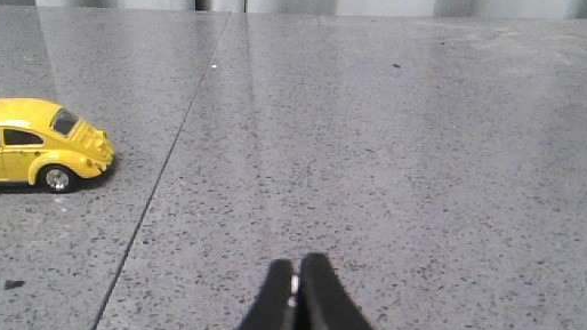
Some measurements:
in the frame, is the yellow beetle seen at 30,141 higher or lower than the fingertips higher
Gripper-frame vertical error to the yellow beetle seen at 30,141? down 0.03 metres
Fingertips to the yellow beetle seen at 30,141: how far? roughly 0.23 metres
